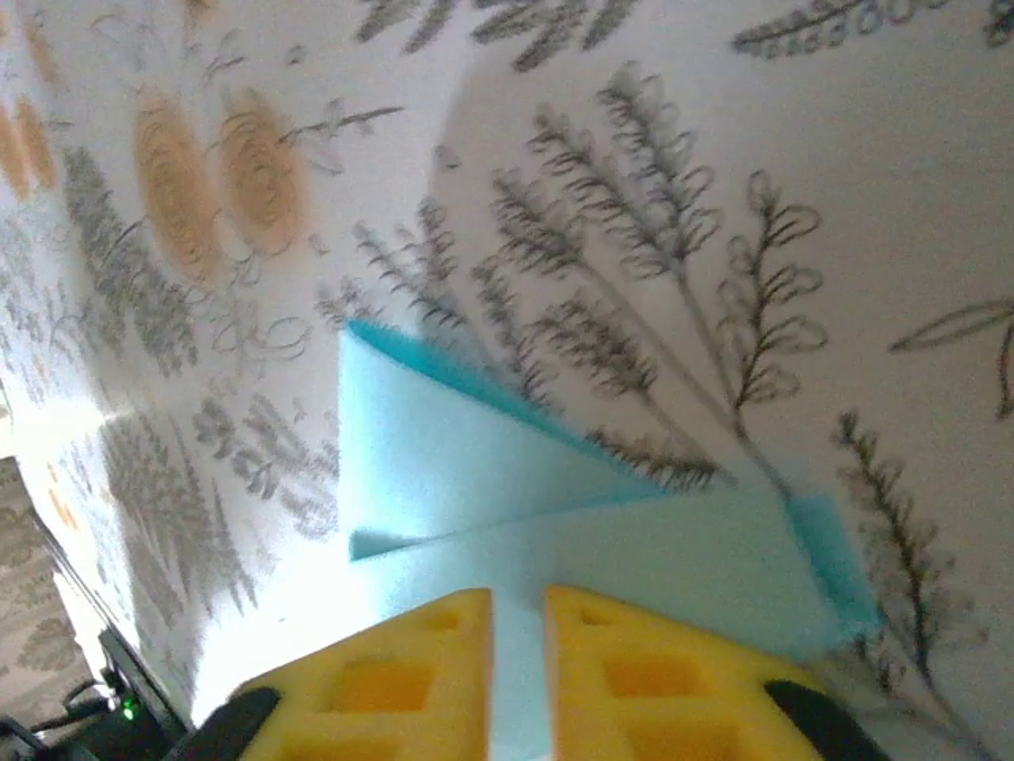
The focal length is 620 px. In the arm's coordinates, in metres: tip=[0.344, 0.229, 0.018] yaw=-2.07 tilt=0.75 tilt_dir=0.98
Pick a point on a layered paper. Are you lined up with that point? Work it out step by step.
Layered paper: at (476, 460)
Where the gripper would land if lowered vertically: (535, 602)
Error right in the image: about -0.012 m
Error up in the image: about 0.021 m
Image right, in the arm's axes = (cos(yaw), sin(yaw)) = (cos(-2.07), sin(-2.07)) = (-0.479, -0.878)
Image up, in the arm's axes = (-sin(yaw), cos(yaw)) = (0.878, -0.479)
Move = error right * image right + error up * image up = -0.012 * (-0.479, -0.878) + 0.021 * (0.878, -0.479) = (0.024, 0.000) m
Target = tip + move = (0.344, 0.229) + (0.024, 0.000) = (0.368, 0.229) m
Length of the move = sqrt(0.024^2 + 0.000^2) = 0.024 m
Lined up (within 0.02 m)? 0.024 >= 0.02, so no
